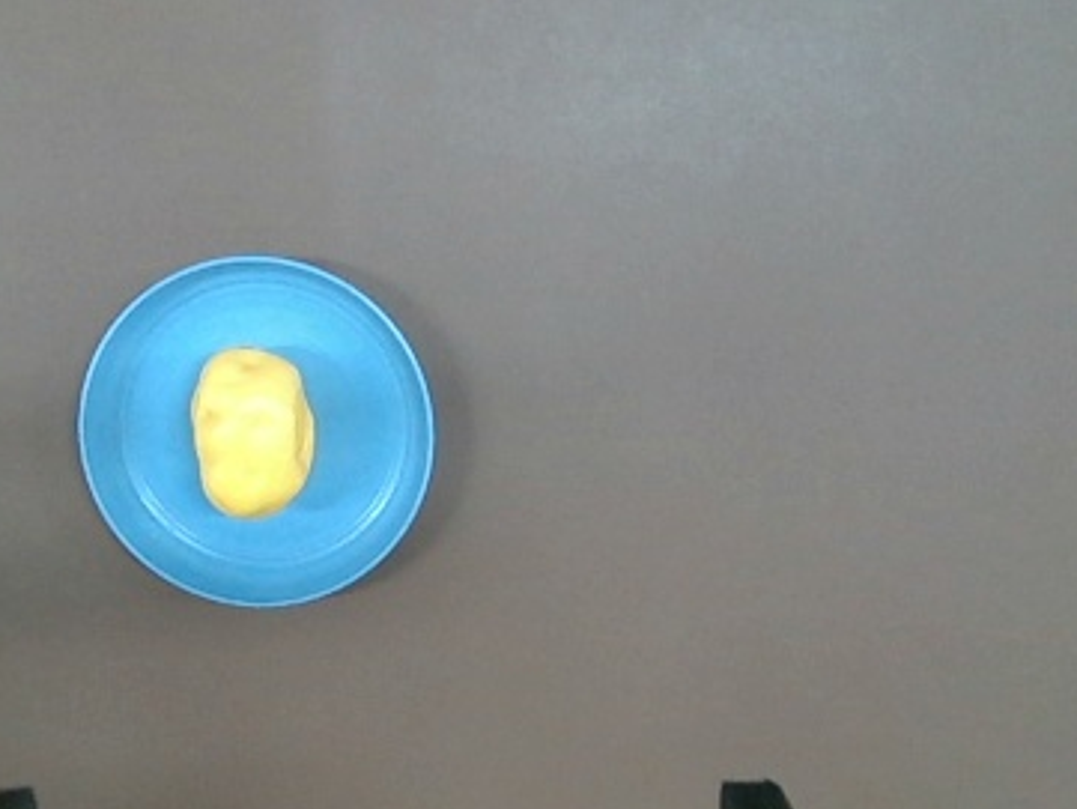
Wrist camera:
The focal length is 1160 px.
If both were moved onto an empty tray, which would take up less of its surface, the plate at 368,479 or the potato?
Answer:
The potato.
A slot cut to match the width of the potato is used for the plate at 368,479. Is the slot too narrow or too wide for it?
Answer:
Too narrow.
If the image were cropped to keep only x >= width / 2, would the potato be cut out?
Answer:
Yes.
